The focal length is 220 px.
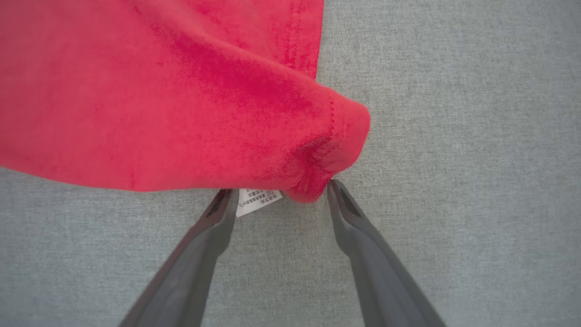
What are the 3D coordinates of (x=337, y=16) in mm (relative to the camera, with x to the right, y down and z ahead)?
(27, -82, 124)

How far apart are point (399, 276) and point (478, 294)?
0.089 m

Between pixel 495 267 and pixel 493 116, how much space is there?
7.9 cm

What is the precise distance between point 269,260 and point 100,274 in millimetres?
86

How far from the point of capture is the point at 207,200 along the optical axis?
111mm

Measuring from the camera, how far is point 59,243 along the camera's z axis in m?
0.110

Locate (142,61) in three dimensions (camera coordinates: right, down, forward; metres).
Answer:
(-0.074, -0.051, 0.110)

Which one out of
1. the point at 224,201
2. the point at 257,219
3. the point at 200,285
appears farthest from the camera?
the point at 257,219

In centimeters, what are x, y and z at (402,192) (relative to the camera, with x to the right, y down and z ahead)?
(5.6, 1.5, 11.1)

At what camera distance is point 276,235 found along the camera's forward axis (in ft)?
0.362

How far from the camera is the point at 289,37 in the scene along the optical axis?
0.386 feet

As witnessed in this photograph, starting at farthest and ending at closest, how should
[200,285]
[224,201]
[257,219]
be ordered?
1. [257,219]
2. [224,201]
3. [200,285]

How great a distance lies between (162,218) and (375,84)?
0.128 meters

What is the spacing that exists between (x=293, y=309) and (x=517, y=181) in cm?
13.2

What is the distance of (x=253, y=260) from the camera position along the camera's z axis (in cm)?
11.0

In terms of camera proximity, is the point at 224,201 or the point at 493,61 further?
the point at 493,61

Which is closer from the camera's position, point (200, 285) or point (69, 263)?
point (200, 285)

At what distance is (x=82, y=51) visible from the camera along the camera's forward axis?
115 mm

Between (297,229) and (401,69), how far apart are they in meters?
0.100

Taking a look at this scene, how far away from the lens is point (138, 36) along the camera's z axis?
0.363 feet

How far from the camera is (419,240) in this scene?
0.110 m

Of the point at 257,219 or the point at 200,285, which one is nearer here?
the point at 200,285

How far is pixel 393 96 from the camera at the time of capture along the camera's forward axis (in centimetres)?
11.6
